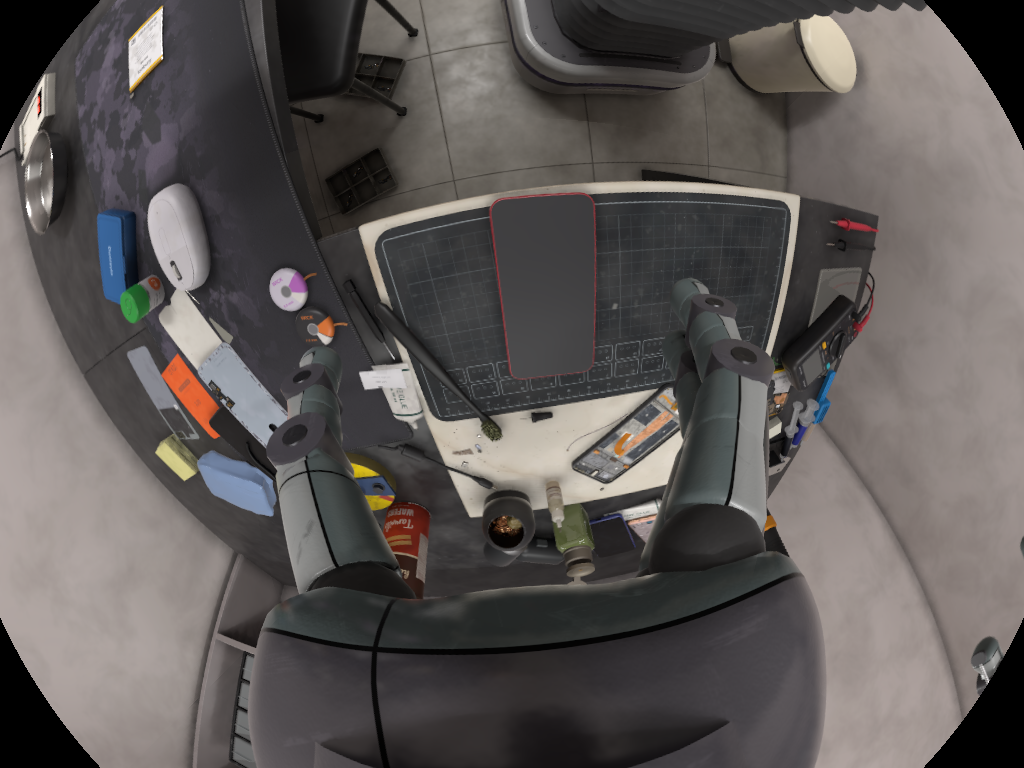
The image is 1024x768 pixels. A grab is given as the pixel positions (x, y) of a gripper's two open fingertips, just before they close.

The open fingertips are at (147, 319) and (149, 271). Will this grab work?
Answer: Yes

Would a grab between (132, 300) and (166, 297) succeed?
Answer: Yes

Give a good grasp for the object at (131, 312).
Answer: [[138, 271], [156, 317]]

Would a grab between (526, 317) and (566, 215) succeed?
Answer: No

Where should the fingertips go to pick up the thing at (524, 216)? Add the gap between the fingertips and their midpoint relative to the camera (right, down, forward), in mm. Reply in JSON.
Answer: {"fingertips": [[490, 296], [601, 286]], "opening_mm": 90, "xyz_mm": [28, -74, 263]}

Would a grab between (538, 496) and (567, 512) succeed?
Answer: Yes

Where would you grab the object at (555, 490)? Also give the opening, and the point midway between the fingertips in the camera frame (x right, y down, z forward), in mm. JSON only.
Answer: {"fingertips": [[536, 507], [574, 497]], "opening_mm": 48, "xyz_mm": [52, 143, 388]}

